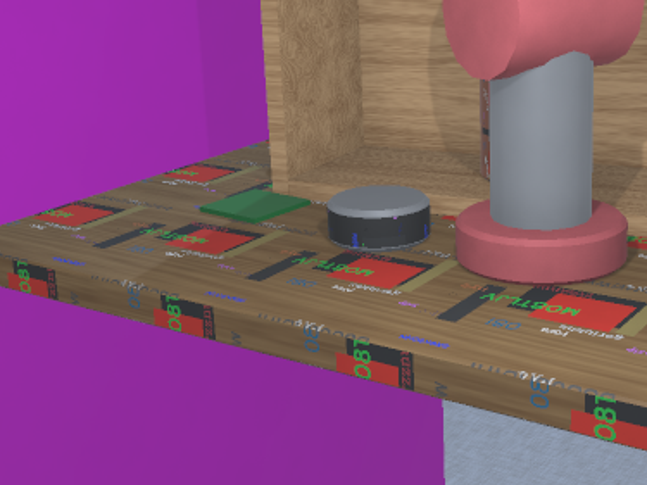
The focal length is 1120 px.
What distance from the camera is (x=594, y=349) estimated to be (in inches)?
27.32

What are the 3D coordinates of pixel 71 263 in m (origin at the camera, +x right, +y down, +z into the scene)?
(-0.203, 0.016, 0.912)

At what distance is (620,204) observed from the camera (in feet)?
3.04

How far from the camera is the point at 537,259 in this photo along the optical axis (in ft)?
2.61

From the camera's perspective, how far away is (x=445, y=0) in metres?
0.82

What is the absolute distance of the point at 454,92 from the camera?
1113mm

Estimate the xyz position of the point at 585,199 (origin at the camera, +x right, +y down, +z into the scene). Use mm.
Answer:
(194, -32, 822)

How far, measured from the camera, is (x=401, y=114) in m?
1.15

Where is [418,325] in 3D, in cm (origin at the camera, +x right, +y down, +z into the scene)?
(6.3, 5.5, 74.7)

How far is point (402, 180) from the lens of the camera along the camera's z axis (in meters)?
1.04

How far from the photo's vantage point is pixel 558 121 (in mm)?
791

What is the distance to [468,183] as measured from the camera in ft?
3.33
